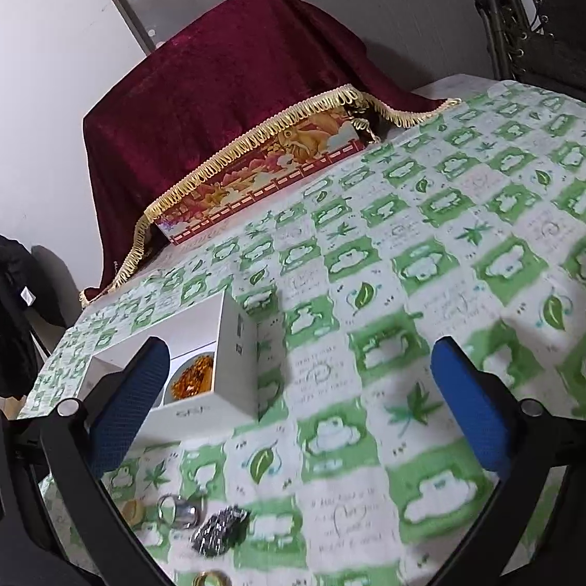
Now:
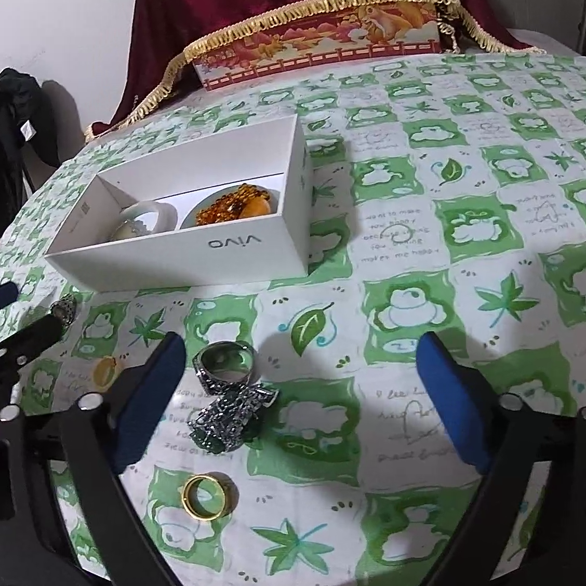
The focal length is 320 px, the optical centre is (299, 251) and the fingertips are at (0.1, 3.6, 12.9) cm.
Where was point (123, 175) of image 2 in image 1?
[114, 354]
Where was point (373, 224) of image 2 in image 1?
[300, 369]
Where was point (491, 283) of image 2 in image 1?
[398, 398]
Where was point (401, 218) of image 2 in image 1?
[321, 358]
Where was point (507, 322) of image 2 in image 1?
[414, 429]
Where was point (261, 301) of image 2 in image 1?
[228, 447]
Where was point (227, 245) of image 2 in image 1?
[189, 414]
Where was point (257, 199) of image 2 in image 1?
[210, 369]
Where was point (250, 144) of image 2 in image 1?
[199, 320]
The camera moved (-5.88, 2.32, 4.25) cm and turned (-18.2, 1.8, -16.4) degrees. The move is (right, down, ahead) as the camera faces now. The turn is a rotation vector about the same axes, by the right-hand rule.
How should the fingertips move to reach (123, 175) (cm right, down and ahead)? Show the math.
In image 1: (114, 354)
Lens distortion: too large to triangulate
Depth by eye ~ 23.5 cm
Right of the camera ~ -14.8 cm
Down from the camera ~ -6.3 cm
From the fingertips = (right, down, depth) - fingertips = (-14.8, -6.3, 23.5) - (0.1, 3.6, 12.9) = (-14.9, -9.9, 10.6) cm
Is that point where the fingertips would close? no
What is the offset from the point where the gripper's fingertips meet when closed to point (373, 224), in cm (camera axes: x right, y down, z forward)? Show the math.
In image 1: (300, 369)
Lens distortion: small
Corrected for the turn = (300, 369) rotated by (18.2, -1.8, 16.4) degrees = (273, 258)
Parallax in x = 273 - 373 = -100 px
Pixels from centre = 273 - 299 = -26 px
Depth = (focal length * move right - pixels from centre * move ahead) / parallax = (320 * (-5.88) - (-26) * 4.25) / (-100) = (-1881.6 - (-110.5)) / (-100) = -1771.1 / (-100) = 17.7 cm
Right of the camera = (x - centre x) * depth / focal length = (373 - 299) * 17.7 / 320 = 4.1 cm
Down from the camera = (y - centre y) * depth / focal length = (224 - 251) * 17.7 / 320 = -1.5 cm
From the fingertips = (right, down, depth) - fingertips = (4.1, -1.5, 17.7) - (0.1, 3.6, 12.9) = (4.0, -5.1, 4.8) cm
Is that point where the fingertips would close? no
